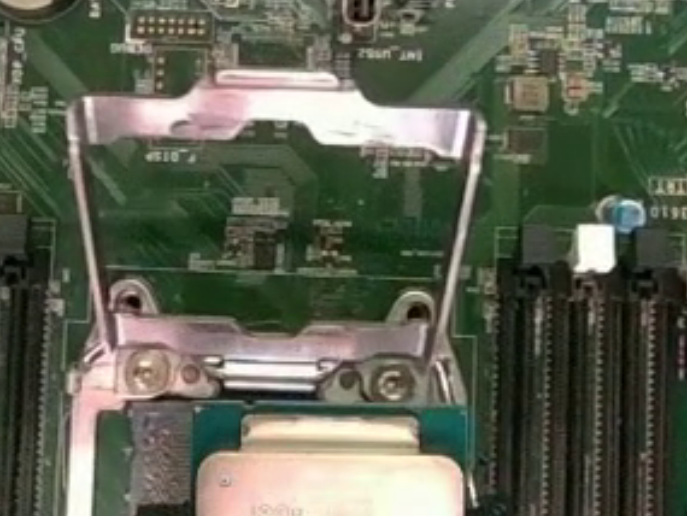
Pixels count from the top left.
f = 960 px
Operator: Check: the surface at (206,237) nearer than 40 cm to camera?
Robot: yes
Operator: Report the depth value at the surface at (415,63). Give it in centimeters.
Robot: I'd say 18.9 cm.
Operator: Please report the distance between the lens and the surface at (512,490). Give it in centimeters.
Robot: Roughly 19.0 cm from the viewpoint.
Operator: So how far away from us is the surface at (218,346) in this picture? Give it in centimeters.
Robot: The camera is 18.2 cm from the surface at (218,346).
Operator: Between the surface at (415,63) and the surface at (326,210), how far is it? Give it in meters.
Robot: About 0.034 m apart.
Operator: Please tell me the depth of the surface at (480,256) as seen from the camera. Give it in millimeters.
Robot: 190 mm or so.
